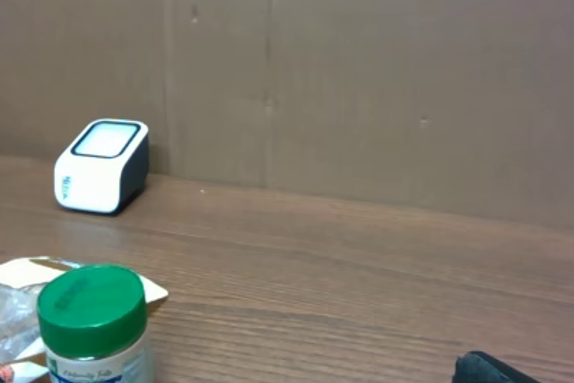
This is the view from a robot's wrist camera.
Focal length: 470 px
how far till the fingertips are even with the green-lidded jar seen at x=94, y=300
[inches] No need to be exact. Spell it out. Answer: six inches
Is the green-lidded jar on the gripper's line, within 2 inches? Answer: no
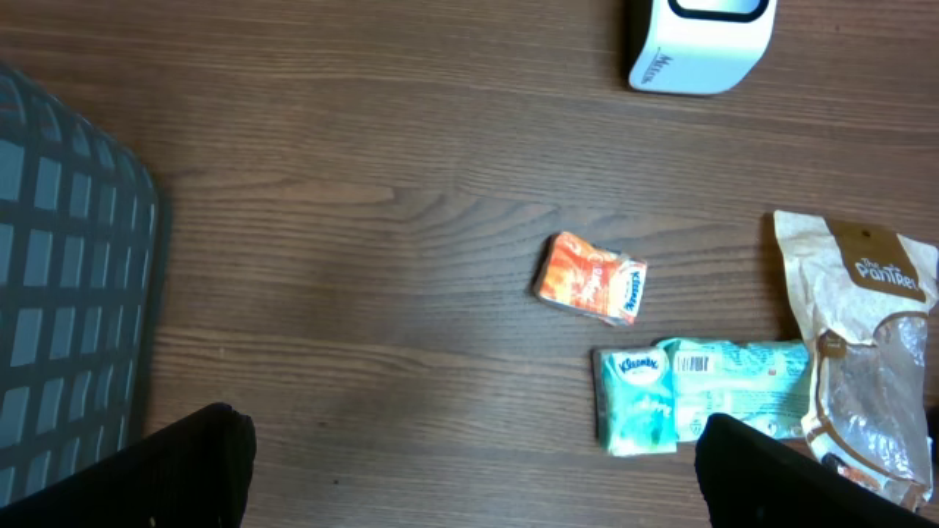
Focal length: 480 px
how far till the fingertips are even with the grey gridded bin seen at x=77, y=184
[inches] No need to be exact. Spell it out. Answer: six inches
